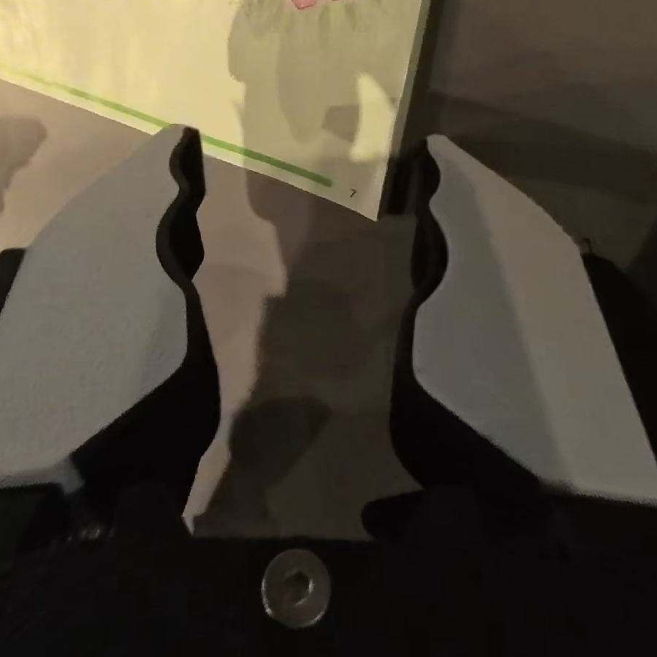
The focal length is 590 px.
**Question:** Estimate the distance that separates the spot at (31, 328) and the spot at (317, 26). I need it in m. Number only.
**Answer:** 0.099

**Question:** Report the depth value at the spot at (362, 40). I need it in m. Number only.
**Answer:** 0.130

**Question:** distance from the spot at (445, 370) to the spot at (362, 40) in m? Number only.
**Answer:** 0.091

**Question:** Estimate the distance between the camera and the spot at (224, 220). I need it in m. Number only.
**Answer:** 0.185

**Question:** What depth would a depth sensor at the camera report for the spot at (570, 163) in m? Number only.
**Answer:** 0.126

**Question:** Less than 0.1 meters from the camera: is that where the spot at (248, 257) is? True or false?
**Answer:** false

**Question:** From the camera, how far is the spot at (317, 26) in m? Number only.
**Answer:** 0.133

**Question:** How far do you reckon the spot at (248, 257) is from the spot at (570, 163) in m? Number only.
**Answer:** 0.100

